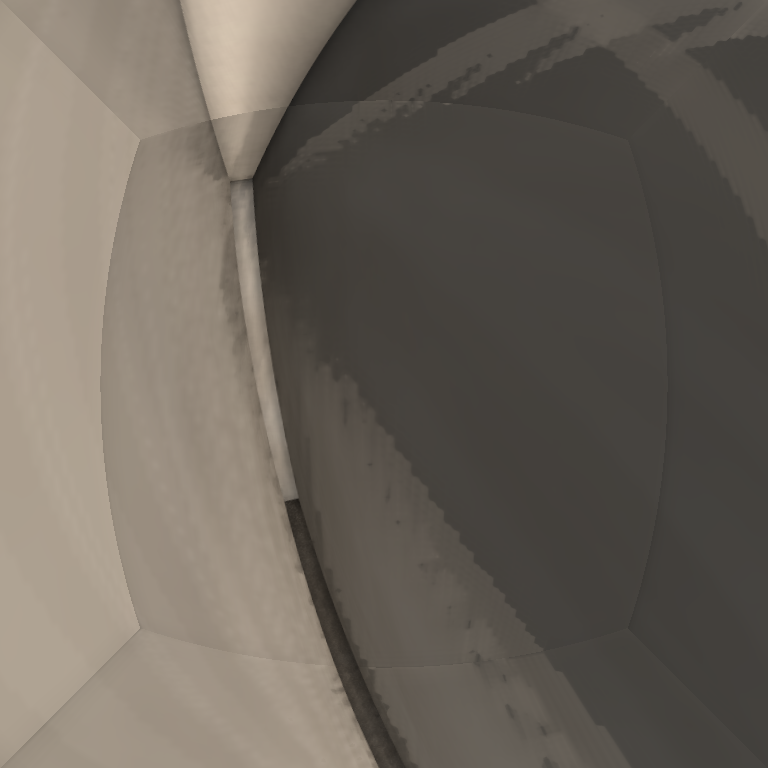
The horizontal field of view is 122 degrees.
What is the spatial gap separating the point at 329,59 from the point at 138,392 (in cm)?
26.0

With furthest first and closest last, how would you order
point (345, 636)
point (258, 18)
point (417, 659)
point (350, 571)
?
point (345, 636) > point (350, 571) > point (417, 659) > point (258, 18)

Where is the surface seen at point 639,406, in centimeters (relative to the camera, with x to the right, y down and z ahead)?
(5.2, 0.5, 6.1)

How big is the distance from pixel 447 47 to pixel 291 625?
40.4 centimetres

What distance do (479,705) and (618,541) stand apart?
0.598 ft

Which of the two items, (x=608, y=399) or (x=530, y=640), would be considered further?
(x=530, y=640)

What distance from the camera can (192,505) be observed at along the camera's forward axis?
0.103m

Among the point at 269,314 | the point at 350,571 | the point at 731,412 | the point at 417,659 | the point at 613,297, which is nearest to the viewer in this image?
the point at 731,412

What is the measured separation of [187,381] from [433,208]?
0.398 feet

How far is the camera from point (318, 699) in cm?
23.5

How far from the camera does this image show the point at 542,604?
0.321 feet

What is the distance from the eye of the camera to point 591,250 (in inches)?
2.54

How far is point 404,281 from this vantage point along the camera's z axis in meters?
0.155

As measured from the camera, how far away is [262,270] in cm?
129.6

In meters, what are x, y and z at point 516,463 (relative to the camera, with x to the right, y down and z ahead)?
(0.041, 0.025, 0.105)

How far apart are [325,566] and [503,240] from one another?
1443 millimetres

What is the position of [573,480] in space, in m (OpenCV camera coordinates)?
(0.049, 0.025, 0.082)

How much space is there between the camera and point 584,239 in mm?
65

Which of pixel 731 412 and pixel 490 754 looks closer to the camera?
pixel 731 412

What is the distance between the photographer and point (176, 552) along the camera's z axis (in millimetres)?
74

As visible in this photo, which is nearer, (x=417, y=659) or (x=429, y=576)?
(x=429, y=576)

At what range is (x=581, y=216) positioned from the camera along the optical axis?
2.53 inches

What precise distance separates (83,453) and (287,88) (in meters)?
0.404
